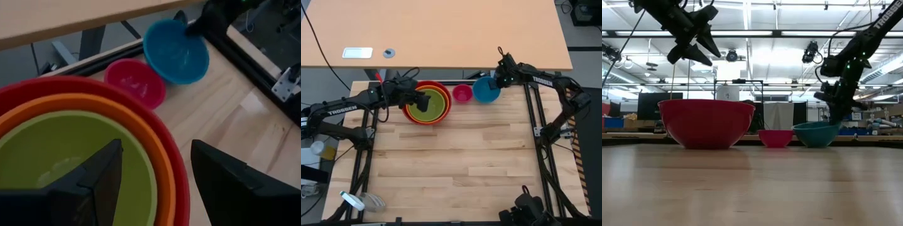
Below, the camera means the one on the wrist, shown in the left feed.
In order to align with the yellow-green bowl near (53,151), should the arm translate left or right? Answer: left
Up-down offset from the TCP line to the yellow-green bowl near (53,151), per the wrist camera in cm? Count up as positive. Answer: -8.2
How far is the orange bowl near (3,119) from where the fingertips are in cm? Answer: 19.7
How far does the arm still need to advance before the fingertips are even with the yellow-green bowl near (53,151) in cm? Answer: 14.0
